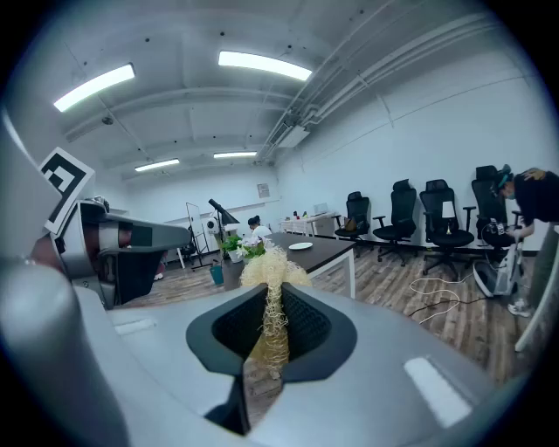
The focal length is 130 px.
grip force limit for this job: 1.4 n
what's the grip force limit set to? 1.4 n
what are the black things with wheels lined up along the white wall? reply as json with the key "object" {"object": "office chairs"}
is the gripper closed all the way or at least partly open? at least partly open
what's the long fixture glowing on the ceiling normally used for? it's used to light up the room.
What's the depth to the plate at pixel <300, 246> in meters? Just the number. 0.92
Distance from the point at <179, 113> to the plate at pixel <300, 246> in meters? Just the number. 3.28
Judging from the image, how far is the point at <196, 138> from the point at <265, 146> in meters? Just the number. 1.94
